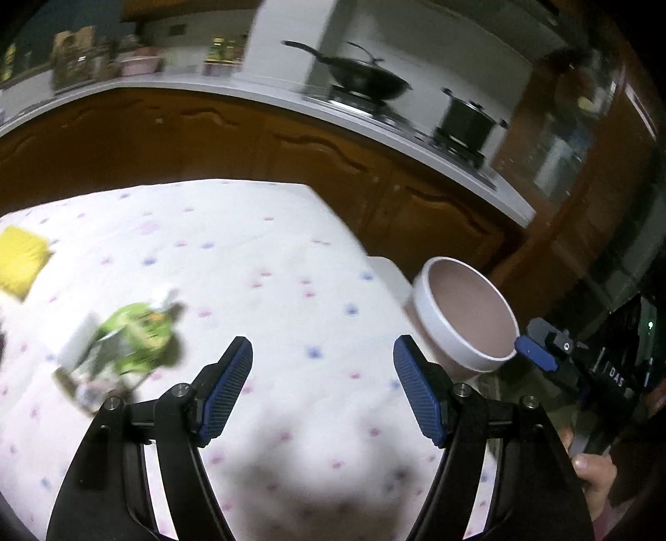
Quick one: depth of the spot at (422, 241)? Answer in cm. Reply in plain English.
The depth of the spot at (422, 241) is 81.4 cm.
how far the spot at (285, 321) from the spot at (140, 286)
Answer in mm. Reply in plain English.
In the real scene, the spot at (285, 321) and the spot at (140, 286) are separated by 160 mm, point to point.
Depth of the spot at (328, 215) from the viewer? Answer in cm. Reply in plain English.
From where the picture was taken, the spot at (328, 215) is about 40.7 cm away.
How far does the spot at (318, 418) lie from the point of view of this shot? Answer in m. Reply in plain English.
In camera coordinates, the spot at (318, 418) has a depth of 0.190 m.
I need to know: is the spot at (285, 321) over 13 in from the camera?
No
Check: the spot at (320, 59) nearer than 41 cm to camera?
No
